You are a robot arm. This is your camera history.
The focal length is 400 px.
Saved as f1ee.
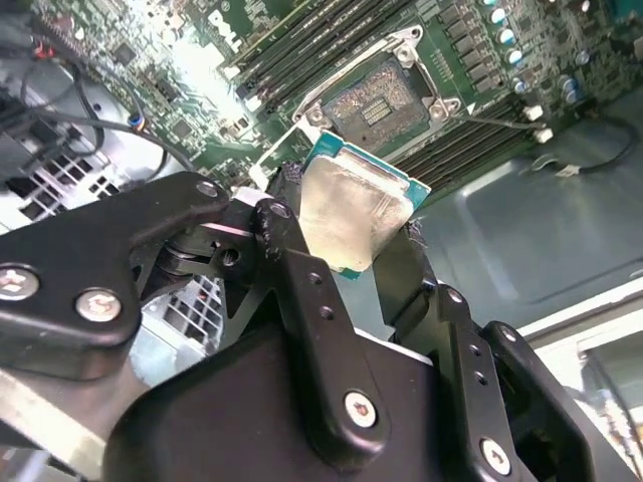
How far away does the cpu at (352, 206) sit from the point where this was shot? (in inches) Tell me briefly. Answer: 5.7 in or so.
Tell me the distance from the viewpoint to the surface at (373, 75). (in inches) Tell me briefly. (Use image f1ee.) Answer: I'd say 10.4 in.
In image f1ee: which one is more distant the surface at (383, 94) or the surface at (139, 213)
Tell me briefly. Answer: The surface at (383, 94) lies farther out.
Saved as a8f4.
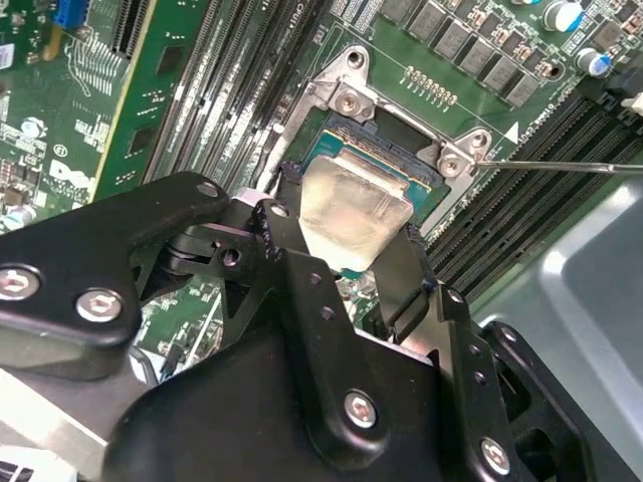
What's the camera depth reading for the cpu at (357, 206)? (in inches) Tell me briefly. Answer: 5.7 in, roughly.
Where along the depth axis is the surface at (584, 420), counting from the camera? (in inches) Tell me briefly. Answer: 3.6 in.
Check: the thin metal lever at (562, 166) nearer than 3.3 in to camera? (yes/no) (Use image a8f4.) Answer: no
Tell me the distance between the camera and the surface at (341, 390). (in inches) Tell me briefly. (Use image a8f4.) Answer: Looks like 2.5 in.
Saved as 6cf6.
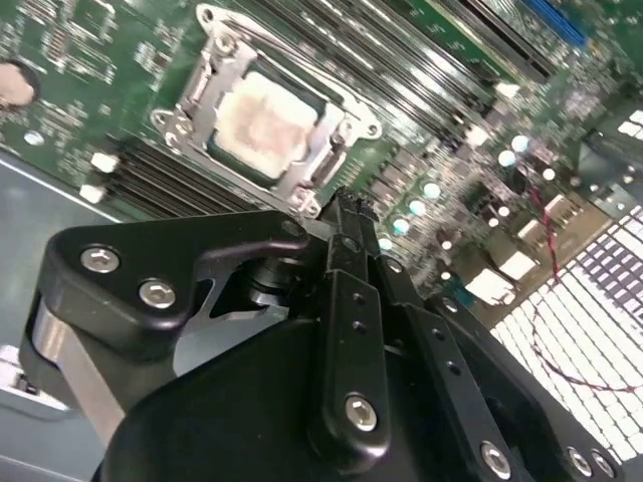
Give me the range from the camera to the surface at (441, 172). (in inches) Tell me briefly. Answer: Its depth is about 8.6 in.
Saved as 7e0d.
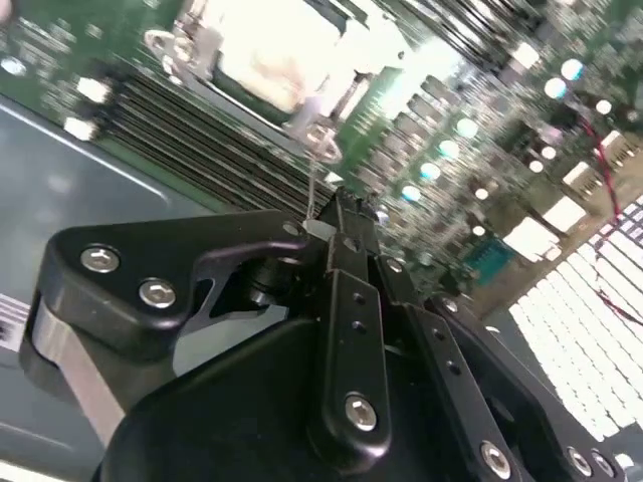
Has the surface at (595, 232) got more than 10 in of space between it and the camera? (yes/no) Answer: no
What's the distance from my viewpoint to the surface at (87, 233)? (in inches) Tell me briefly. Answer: The depth is 2.9 in.
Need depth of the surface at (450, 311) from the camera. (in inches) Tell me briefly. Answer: Approximately 4.4 in.
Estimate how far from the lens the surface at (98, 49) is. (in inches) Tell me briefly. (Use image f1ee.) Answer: Approximately 10.2 in.
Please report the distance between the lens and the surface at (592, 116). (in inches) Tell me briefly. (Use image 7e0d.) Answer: 7.4 in.
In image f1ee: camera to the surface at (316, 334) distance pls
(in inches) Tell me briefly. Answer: Maybe 2.8 in.
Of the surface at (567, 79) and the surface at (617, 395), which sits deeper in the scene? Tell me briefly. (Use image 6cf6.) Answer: The surface at (567, 79), it's more distant.
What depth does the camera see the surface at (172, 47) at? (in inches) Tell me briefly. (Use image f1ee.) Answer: 10.2 in.
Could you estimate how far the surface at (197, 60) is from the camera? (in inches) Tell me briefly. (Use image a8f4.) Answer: The camera is 5.3 in from the surface at (197, 60).
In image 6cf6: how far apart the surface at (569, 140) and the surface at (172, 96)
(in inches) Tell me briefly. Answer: Somewhere around 8.1 in.
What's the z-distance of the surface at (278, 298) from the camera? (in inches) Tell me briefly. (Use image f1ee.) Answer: Maybe 3.4 in.
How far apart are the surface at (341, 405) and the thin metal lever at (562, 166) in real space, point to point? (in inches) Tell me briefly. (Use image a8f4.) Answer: Somewhere around 4.0 in.
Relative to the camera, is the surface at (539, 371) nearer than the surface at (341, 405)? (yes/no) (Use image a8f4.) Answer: no
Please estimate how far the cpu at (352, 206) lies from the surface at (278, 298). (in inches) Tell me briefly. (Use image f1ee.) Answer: Estimated: 2.6 in.
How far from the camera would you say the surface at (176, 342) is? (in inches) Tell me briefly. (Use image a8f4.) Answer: Close to 8.7 in.
